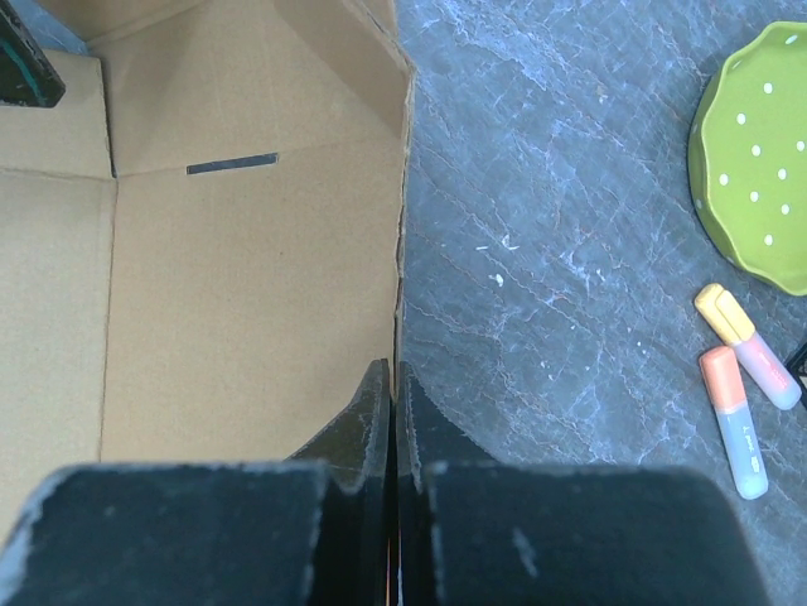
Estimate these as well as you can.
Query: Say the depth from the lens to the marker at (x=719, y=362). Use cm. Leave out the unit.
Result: 34.5
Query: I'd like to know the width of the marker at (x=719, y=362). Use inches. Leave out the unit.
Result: 0.9
